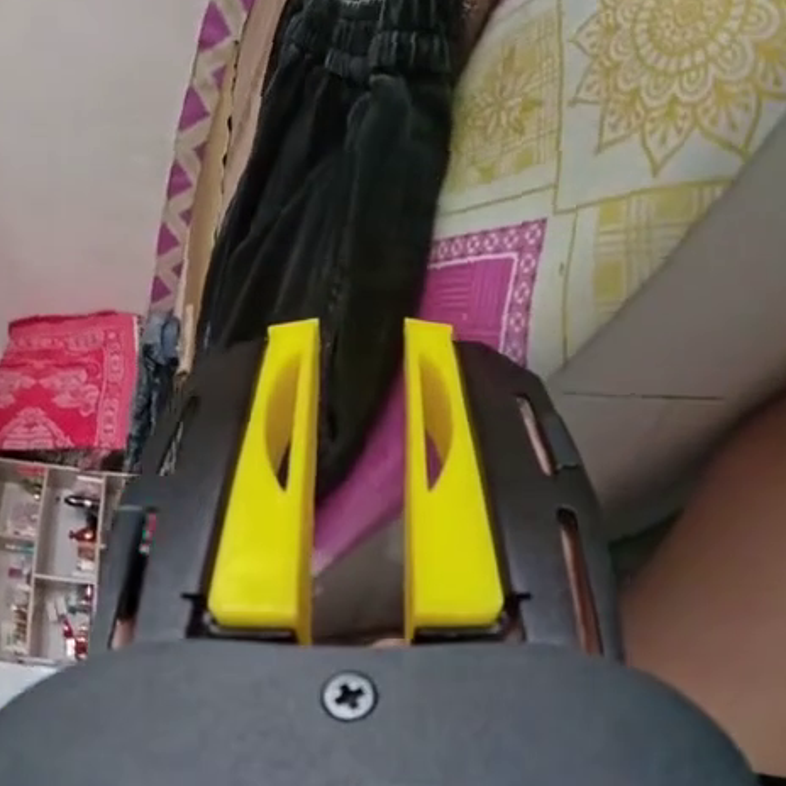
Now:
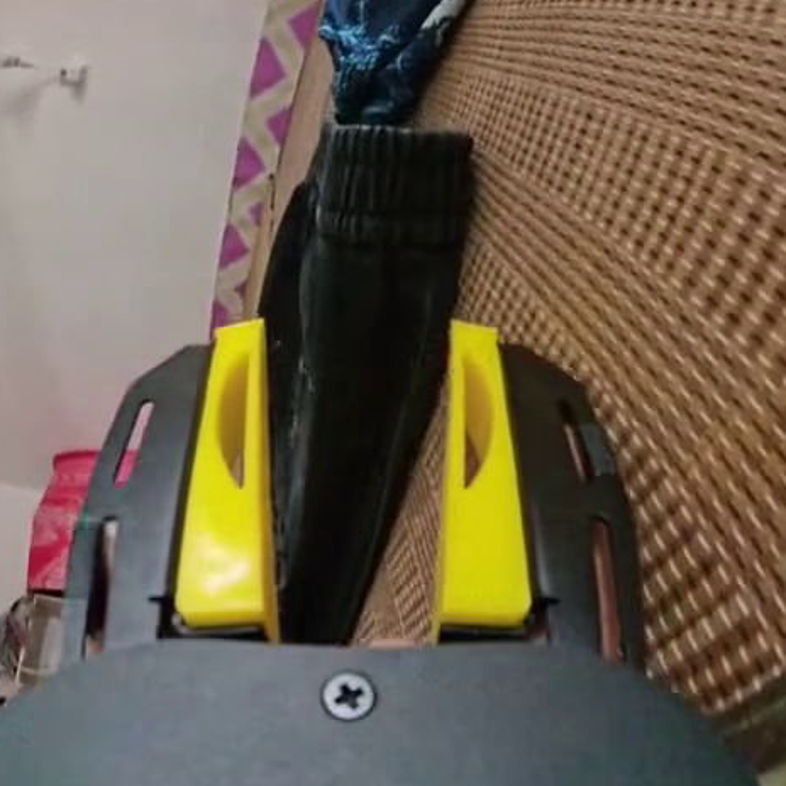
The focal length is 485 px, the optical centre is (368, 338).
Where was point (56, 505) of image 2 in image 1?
[13, 369]
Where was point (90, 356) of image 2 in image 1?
[49, 218]
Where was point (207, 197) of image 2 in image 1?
[171, 60]
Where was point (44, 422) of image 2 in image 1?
[2, 287]
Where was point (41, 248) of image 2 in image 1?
[6, 109]
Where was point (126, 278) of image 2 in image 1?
[88, 138]
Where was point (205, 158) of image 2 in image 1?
[172, 22]
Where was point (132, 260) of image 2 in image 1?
[96, 119]
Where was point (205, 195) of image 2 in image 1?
[170, 58]
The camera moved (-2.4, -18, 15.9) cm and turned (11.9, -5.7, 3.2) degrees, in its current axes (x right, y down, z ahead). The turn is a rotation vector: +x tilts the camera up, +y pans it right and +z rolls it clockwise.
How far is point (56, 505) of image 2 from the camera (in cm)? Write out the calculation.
Same point in image 1: (13, 369)
Lens distortion: too large to triangulate
Depth: about 288.9 cm
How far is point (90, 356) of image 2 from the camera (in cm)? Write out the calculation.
Same point in image 1: (49, 218)
Lens distortion: too large to triangulate
Depth: about 271.1 cm
